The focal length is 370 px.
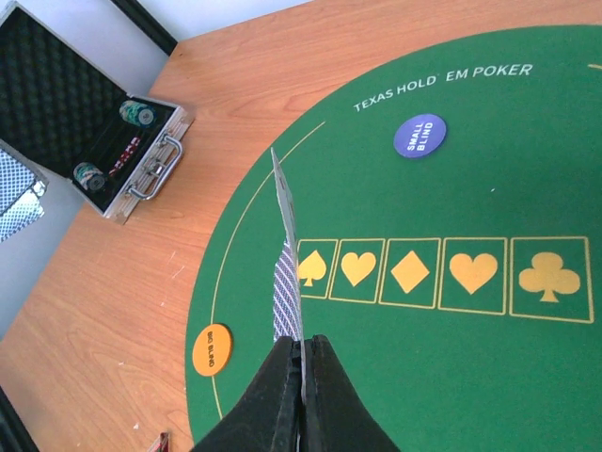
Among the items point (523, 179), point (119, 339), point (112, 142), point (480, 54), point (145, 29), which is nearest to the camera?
point (523, 179)

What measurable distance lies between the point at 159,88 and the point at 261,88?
0.318 metres

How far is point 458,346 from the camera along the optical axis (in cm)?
24.5

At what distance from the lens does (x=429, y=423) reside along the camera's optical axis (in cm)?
23.5

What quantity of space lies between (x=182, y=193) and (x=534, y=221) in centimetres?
42.3

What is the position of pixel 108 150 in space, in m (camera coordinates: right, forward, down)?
(-0.353, 0.672, -0.136)

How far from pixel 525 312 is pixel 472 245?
0.057 m

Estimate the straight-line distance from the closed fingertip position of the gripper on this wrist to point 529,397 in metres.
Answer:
0.190

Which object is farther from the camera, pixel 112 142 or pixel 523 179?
pixel 112 142

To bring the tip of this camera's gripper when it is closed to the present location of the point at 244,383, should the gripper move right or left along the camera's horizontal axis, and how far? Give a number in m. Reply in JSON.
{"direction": "left", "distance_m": 0.051}

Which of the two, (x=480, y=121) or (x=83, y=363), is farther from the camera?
(x=83, y=363)

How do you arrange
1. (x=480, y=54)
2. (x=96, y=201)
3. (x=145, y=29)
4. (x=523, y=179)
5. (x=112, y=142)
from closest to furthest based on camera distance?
(x=523, y=179), (x=480, y=54), (x=96, y=201), (x=112, y=142), (x=145, y=29)

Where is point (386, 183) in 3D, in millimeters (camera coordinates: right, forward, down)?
(77, 334, -37)

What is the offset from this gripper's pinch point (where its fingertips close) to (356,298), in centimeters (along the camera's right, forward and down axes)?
(4.4, 20.5, 2.8)

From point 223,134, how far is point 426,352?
39.9cm

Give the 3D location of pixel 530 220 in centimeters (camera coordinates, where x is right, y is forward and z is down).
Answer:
(16.0, 25.4, -0.2)

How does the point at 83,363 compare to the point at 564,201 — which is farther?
the point at 83,363

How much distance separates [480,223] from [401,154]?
99 millimetres

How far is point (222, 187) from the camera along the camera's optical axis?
0.469 meters

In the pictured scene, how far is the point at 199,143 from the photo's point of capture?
0.549 metres

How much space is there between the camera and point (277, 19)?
0.589 m

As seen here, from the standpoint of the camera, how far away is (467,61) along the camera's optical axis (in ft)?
1.127

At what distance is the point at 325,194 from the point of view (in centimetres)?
36.7

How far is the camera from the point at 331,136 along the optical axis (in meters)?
0.399

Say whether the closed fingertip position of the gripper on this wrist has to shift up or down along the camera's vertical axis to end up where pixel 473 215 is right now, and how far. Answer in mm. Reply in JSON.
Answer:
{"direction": "up", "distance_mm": 39}

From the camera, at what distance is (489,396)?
0.223m

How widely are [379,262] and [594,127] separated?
7.08 inches
